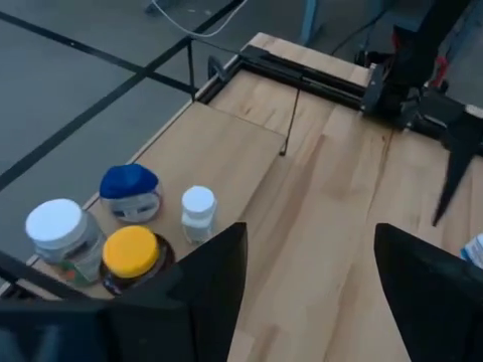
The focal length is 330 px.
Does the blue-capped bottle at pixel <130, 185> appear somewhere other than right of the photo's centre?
Yes
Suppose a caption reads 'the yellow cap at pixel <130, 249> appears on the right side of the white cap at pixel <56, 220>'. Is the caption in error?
No
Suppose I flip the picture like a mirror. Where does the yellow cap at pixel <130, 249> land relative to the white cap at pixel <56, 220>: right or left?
Left
